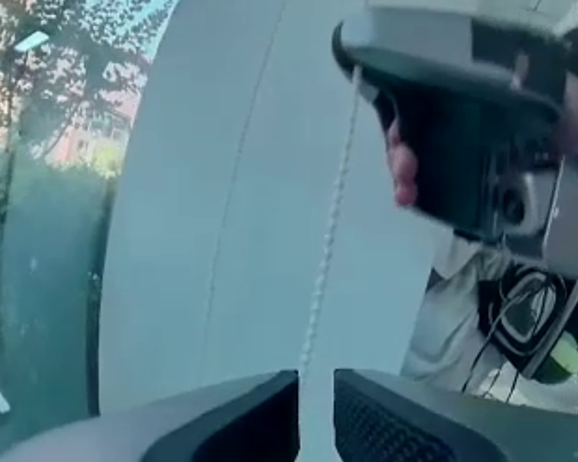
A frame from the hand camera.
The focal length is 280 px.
In the depth comparison of pixel (179,414) and pixel (468,380), the closer one is pixel (179,414).
From where the picture was taken, pixel (349,457) is about 0.085 m away.
Pixel (150,418) appears at a camera distance of 0.067 m.
The straight-line distance between pixel (459,21) and pixel (468,380) is 0.732 m.
From the lens, pixel (524,351) is about 0.434 m away.
Relative to the camera, pixel (392,403) sits at a depth of 0.067 m.
